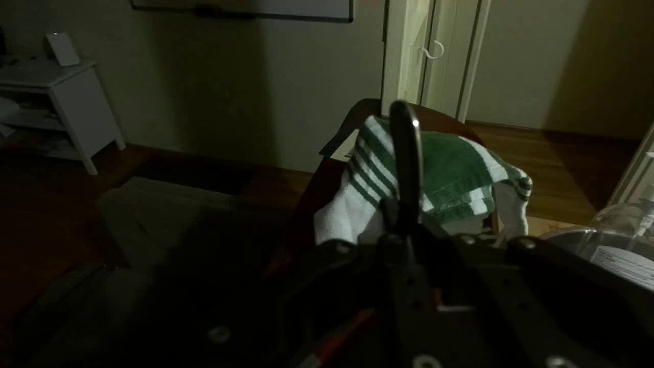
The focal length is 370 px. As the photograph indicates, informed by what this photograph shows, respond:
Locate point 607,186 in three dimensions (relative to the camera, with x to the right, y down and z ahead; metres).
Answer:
(1.602, 0.008, 2.164)

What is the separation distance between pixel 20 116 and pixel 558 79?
3248 millimetres

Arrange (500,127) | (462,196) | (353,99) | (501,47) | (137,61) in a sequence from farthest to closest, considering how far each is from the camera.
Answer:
(500,127)
(501,47)
(137,61)
(353,99)
(462,196)

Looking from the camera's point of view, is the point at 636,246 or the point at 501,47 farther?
the point at 501,47

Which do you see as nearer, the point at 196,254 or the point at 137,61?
the point at 196,254

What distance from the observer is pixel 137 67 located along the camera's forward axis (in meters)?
2.122

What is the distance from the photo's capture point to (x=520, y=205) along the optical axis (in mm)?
333

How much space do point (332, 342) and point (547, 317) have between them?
0.199 ft

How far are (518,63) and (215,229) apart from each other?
2207 millimetres

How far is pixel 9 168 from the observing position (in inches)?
93.11

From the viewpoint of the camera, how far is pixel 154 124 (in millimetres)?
2363

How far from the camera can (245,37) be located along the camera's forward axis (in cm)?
184.1

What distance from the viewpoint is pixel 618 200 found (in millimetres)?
1845

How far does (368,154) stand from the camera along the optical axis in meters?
0.367

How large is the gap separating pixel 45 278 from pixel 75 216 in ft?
1.385

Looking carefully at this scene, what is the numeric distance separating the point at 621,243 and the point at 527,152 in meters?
2.252

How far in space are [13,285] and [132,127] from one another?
114.9 centimetres

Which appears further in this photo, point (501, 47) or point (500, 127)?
point (500, 127)

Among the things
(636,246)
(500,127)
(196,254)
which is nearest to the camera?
(636,246)

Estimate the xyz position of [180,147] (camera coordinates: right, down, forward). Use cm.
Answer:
(-96.8, -24.0, 242.9)

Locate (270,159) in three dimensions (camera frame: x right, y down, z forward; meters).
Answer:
(-0.362, -0.154, 2.283)

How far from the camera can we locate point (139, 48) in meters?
2.042

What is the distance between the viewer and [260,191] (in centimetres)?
210.4
